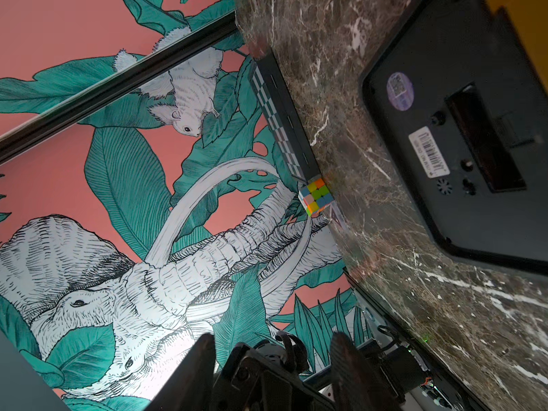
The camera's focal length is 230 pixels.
Prompt: If you measured from the camera, would the spot at pixel 500,306 or the spot at pixel 298,297 be closer?
[A] the spot at pixel 500,306
[B] the spot at pixel 298,297
Response: A

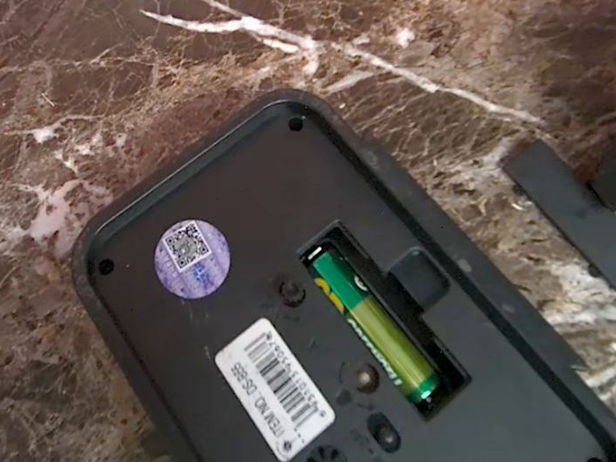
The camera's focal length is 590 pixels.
Prompt: If you measured from the camera, would the spot at pixel 180,386 or the spot at pixel 585,0 be closer?
[A] the spot at pixel 180,386
[B] the spot at pixel 585,0
Response: A

